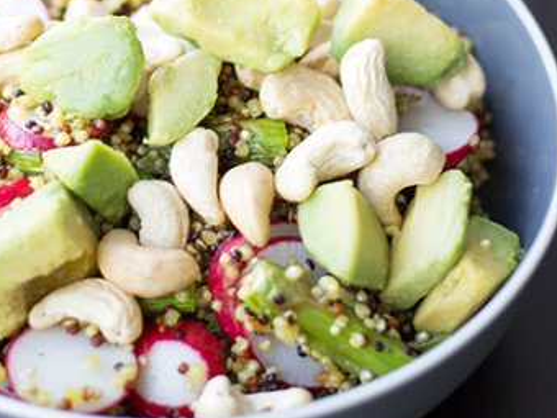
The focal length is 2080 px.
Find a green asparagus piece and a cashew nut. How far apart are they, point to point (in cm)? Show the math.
Green asparagus piece: at (321, 322), depth: about 42.9 cm
Cashew nut: at (240, 402), depth: about 42.0 cm
Offset across the image: about 2.3 cm
Depth offset = 42.9 - 42.0 = 0.9 cm
Straight-line distance = sqrt(offset across the image^2 + depth offset^2) = sqrt(2.3^2 + 0.9^2) = 2.5 cm
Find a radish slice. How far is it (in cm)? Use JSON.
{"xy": [230, 302], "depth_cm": 43.4}
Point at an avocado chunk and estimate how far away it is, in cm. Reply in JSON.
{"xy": [235, 10], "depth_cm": 45.8}
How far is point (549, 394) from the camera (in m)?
0.471
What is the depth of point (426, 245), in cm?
43.7
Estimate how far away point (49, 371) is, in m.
0.427
